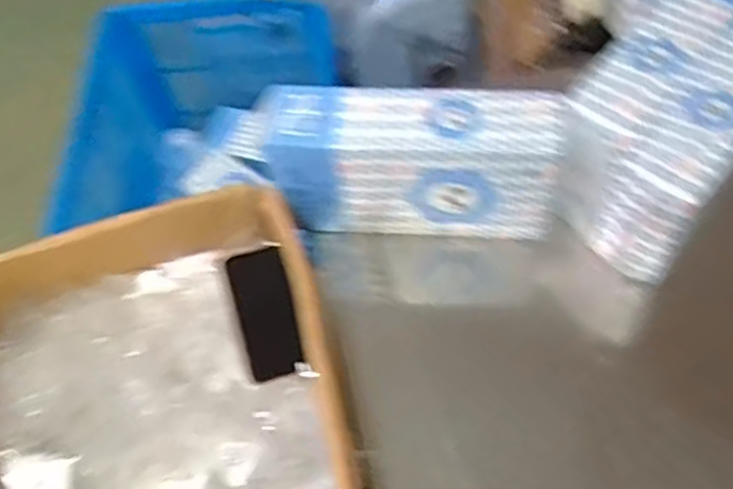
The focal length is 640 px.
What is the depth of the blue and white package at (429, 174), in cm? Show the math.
Edges: (261, 158), (559, 168)
Real span ≈ 34.5 cm
Apparent span = √((559 - 261)² + (168 - 158)²) = 298 px
Depth = focal length × real span / apparent span = 640 × 34.5 / 298 = 74.1 cm
